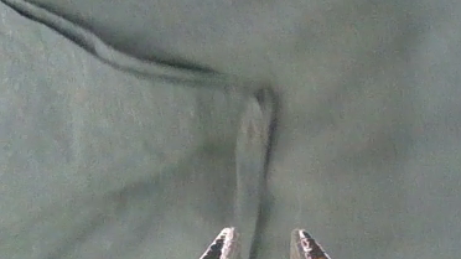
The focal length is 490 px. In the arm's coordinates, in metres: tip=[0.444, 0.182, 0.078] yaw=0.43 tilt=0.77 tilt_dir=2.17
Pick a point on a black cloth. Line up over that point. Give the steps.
Black cloth: pixel (456, 61)
Where the gripper would land: (291, 206)
Gap right in the image: about 0.067 m
Gap up in the image: about 0.060 m
Image right, in the arm's axes = (cos(yaw), sin(yaw)) = (cos(0.43), sin(0.43)) = (0.909, 0.417)
Image up, in the arm's axes = (-sin(yaw), cos(yaw)) = (-0.417, 0.909)
Move = gap right * image right + gap up * image up = 0.067 * (0.909, 0.417) + 0.060 * (-0.417, 0.909) = (0.036, 0.082) m
New position = tip + move = (0.444, 0.182) + (0.036, 0.082) = (0.480, 0.264) m
Distance to move = sqrt(0.036^2 + 0.082^2) = 0.090 m
Lined up to begin with (within 0.02 m)? 0.090 >= 0.02, so no
